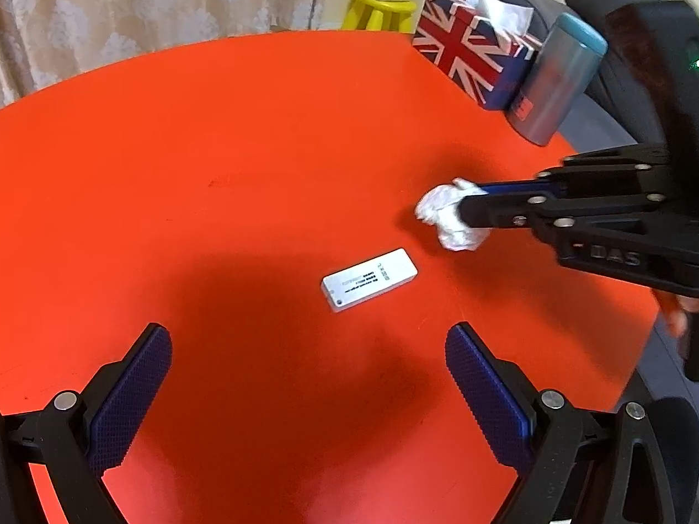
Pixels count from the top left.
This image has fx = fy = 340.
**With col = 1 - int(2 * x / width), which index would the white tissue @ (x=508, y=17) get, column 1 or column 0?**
column 0

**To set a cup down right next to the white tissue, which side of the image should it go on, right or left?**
right

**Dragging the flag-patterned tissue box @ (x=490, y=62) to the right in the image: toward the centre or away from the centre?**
away from the centre

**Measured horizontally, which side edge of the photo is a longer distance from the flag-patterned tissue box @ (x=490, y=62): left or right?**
left

